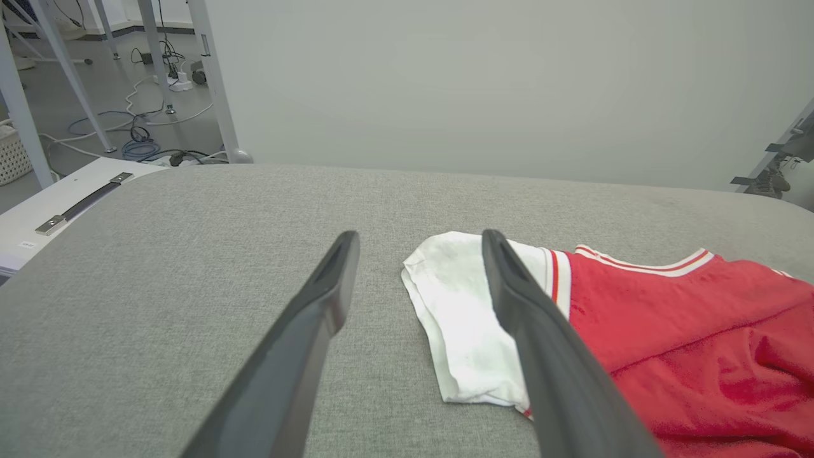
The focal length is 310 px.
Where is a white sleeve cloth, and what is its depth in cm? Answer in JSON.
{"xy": [475, 361], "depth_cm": 19.6}
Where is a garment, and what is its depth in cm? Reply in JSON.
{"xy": [694, 326], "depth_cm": 21.0}
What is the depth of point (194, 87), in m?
1.588
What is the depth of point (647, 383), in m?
0.190
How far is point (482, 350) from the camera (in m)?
0.201
